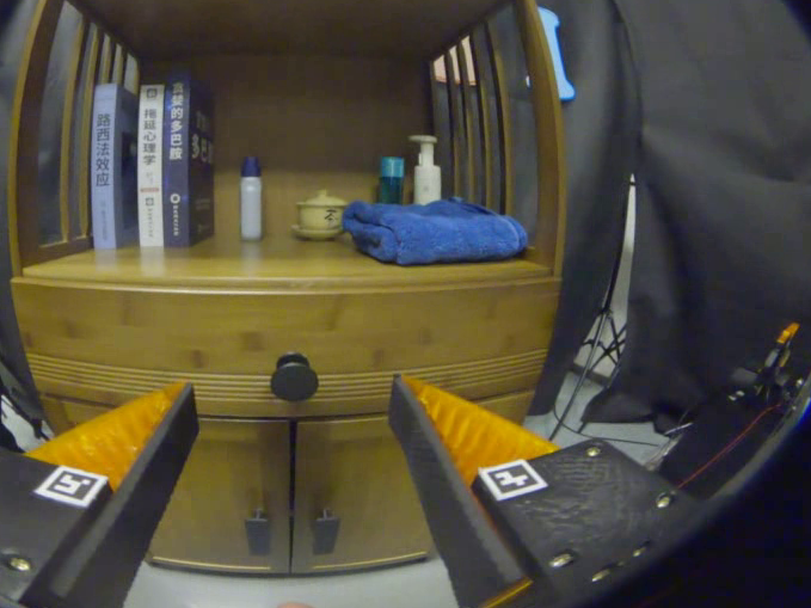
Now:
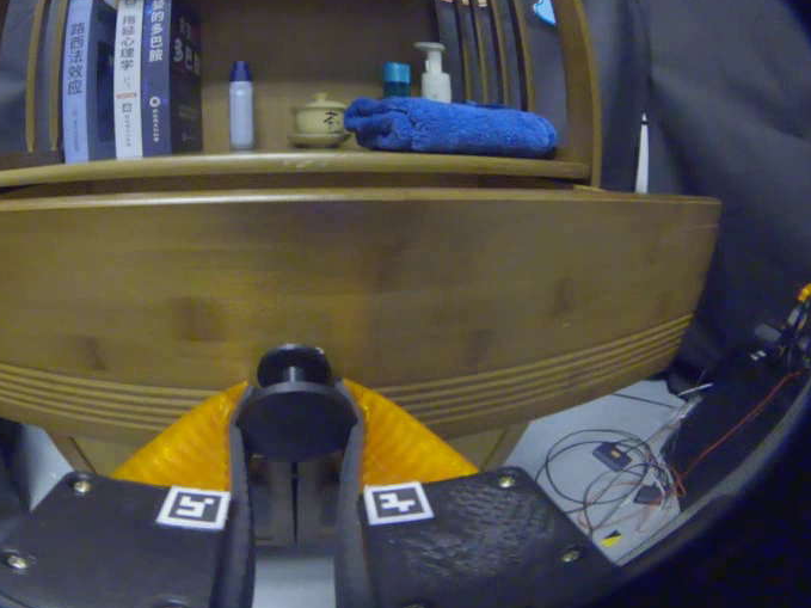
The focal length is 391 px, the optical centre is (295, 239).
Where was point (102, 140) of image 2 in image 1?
[126, 228]
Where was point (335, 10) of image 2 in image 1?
[338, 98]
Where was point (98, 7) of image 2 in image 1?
[121, 96]
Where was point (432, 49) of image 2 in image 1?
[426, 142]
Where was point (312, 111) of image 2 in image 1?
[314, 209]
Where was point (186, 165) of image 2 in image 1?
[207, 281]
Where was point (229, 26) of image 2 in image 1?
[241, 114]
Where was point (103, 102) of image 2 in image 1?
[127, 190]
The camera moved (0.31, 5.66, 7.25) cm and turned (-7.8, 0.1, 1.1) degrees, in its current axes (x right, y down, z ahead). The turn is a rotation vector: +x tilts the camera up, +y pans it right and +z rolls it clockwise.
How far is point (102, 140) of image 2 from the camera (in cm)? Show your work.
Match in image 1: (126, 228)
Lens distortion: too large to triangulate
Estimated depth: about 42.3 cm
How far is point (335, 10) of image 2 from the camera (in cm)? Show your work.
Match in image 1: (338, 98)
Lens distortion: too large to triangulate
Estimated depth: about 54.0 cm
